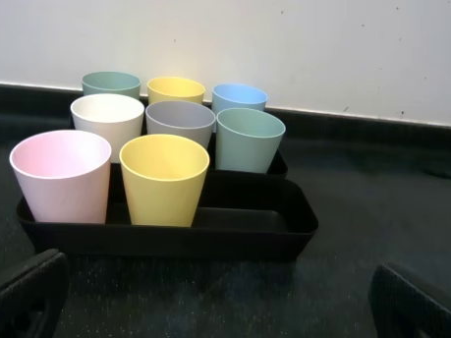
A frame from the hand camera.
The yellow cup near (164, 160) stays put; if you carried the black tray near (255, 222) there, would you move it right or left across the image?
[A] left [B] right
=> A
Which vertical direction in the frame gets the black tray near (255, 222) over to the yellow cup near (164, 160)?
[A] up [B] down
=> A
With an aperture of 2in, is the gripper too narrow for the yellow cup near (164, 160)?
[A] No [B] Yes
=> B
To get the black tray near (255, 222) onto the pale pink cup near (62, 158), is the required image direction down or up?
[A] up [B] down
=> A
